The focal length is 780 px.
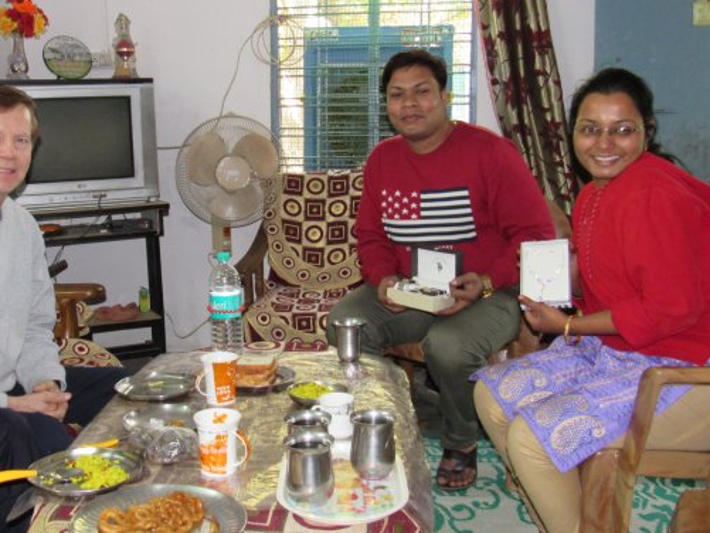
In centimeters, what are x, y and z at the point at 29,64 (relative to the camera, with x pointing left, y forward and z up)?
(195, 446, 121)

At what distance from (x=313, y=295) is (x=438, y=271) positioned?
3.11ft

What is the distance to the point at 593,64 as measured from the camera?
452 cm

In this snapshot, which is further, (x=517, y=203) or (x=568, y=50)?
(x=568, y=50)

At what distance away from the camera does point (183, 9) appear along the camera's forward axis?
179 inches

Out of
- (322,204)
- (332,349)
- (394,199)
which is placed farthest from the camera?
(322,204)

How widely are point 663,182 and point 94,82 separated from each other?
9.76 ft

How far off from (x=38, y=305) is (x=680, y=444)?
2.00 metres

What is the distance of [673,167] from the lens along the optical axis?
2.24 m

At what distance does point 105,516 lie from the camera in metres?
1.48

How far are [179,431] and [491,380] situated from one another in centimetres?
108

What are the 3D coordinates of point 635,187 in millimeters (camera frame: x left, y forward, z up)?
(-738, 2161, 211)

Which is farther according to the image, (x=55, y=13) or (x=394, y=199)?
(x=55, y=13)

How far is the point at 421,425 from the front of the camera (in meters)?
3.64

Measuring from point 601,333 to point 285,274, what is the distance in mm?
2008

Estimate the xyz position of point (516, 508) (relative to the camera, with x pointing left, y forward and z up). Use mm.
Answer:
(-569, 2921, -860)

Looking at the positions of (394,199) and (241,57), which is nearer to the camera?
(394,199)

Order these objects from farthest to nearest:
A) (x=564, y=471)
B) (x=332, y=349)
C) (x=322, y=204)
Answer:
(x=322, y=204)
(x=332, y=349)
(x=564, y=471)

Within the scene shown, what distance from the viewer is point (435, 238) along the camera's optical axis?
10.9ft

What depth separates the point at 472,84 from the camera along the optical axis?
4605 millimetres

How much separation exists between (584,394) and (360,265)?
162cm

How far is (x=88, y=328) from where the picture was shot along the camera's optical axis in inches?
149

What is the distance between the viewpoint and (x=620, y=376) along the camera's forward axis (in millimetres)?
2193
